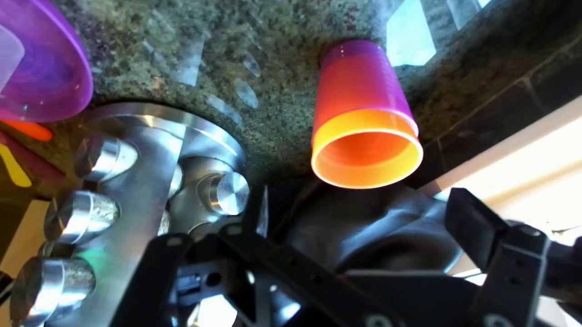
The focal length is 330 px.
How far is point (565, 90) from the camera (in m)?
0.267
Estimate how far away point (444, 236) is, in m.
0.346
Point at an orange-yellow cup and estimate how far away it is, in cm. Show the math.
Pixel: (366, 155)
Edges: (365, 188), (371, 42)
Size in the image = √((371 - 365)² + (188 - 42)²) = 146 px
Real size ≈ 11.7 cm
Depth = focal length · real size / size in the image = 330 · 11.7 / 146 = 26.4 cm
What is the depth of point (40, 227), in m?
0.517
